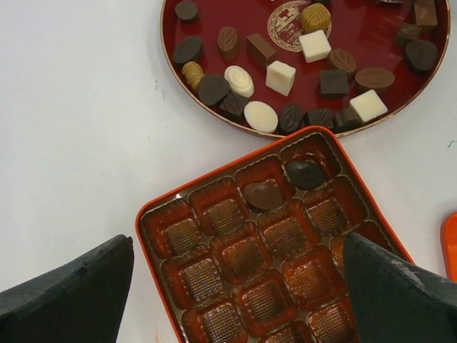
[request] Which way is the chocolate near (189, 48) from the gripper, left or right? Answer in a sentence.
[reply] To bring the tool in line with the chocolate near (189, 48), nudge it left.
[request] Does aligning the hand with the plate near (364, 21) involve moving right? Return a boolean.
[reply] true
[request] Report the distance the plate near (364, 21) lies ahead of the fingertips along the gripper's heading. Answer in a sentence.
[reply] Along the gripper's pointing direction, the plate near (364, 21) lies ahead of the fingertips by 31.8 centimetres.
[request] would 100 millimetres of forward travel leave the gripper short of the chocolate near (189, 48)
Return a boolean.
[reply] true
